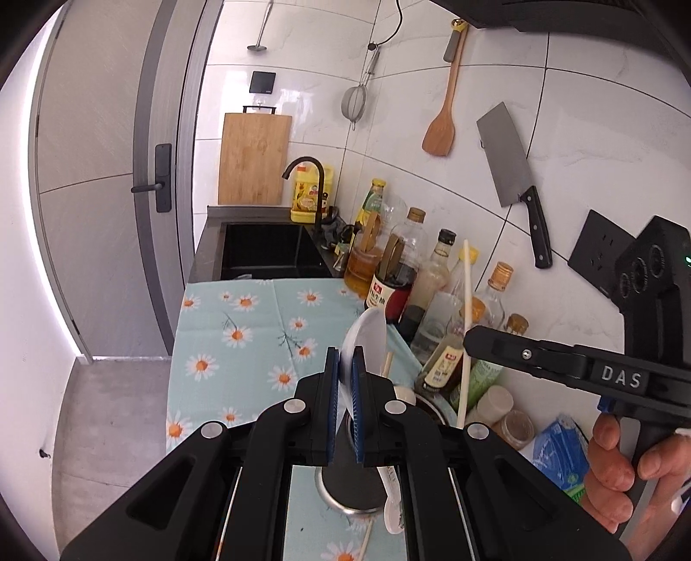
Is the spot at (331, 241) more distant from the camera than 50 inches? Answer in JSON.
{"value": false}
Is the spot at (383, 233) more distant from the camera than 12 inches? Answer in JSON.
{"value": true}
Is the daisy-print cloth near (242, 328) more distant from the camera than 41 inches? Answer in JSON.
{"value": false}
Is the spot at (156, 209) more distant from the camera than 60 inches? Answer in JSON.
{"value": false}
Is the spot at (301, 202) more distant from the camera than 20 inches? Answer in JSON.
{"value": true}
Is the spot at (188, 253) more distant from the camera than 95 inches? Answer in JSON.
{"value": false}
